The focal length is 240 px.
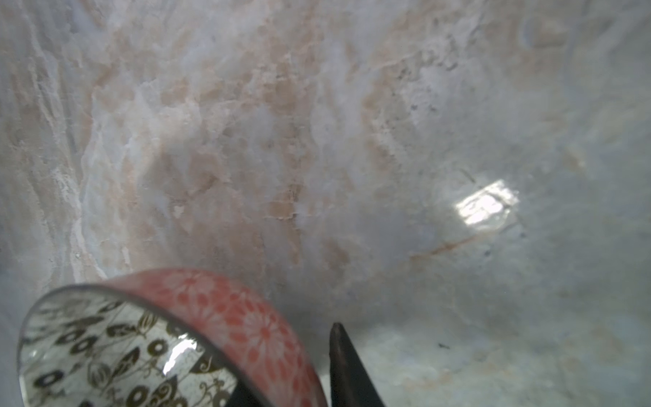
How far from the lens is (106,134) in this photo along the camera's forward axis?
120mm

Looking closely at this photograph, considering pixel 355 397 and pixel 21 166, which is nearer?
pixel 355 397

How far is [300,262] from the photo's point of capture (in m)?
0.112

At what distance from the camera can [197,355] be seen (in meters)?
0.112

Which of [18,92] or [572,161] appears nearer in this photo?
[572,161]

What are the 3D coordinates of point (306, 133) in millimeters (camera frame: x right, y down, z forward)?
(-8, -26, 96)

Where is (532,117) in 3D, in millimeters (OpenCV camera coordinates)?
(62, -24, 78)

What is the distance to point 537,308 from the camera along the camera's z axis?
0.092m

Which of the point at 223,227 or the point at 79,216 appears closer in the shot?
the point at 223,227

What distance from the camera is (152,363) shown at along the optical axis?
0.104 meters

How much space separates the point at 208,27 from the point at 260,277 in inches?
4.13

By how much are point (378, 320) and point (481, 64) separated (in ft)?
0.316

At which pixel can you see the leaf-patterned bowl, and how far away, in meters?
(106,357), 0.093 meters

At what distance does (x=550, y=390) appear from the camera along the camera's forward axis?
0.099m

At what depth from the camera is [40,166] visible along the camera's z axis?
0.140 meters

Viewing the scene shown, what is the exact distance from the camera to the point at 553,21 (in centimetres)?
7.2

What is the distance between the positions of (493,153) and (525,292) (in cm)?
4.8

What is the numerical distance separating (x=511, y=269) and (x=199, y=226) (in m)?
0.134
